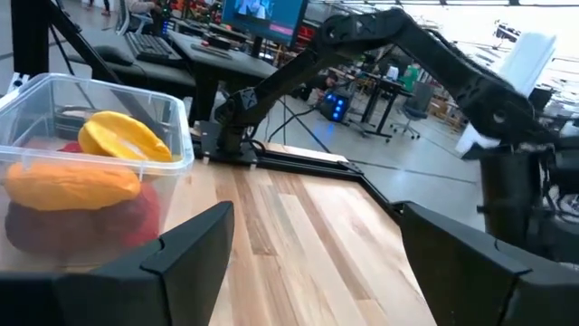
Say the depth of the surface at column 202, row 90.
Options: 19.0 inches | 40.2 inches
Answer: 40.2 inches
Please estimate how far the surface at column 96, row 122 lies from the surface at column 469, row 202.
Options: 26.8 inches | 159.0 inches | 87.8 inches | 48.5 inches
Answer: 159.0 inches
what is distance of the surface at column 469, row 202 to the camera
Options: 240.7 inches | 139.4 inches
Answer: 139.4 inches
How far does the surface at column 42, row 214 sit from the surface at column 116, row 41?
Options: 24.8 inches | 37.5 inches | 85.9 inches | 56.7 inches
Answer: 37.5 inches
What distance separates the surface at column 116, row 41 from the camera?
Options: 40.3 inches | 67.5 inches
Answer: 40.3 inches
